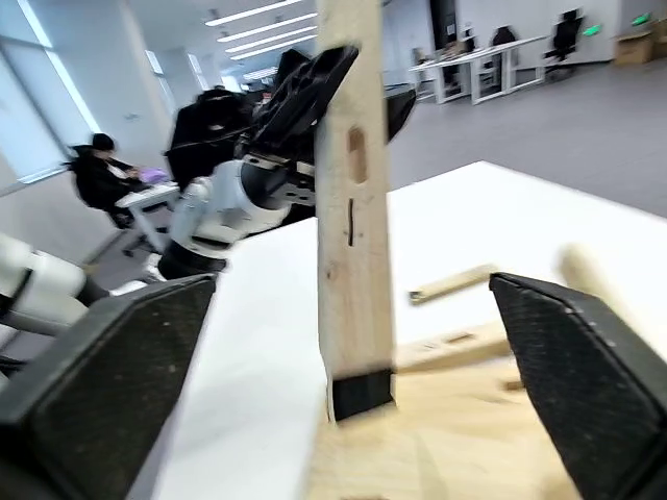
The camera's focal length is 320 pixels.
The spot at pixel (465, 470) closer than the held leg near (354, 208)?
no

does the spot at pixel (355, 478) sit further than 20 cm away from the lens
yes

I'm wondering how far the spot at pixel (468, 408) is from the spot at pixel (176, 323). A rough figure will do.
26 cm

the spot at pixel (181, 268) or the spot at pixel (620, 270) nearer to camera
the spot at pixel (181, 268)

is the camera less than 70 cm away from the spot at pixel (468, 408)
yes

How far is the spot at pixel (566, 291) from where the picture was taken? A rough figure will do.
7 cm

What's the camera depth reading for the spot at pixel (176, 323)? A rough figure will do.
8 cm

